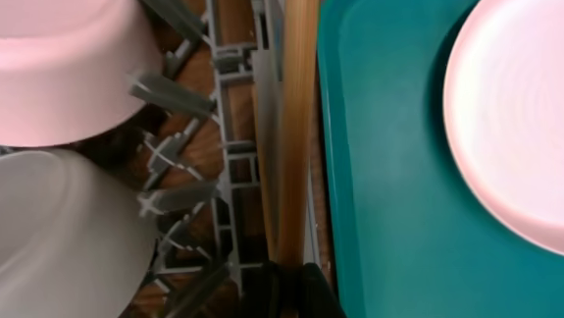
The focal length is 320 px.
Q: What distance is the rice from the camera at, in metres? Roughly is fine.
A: I can't tell, because I don't see any rice.
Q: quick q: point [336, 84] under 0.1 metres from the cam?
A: nope
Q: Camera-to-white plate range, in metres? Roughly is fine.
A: 0.20 metres
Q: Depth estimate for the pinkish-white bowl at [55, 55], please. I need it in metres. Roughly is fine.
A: 0.13 metres
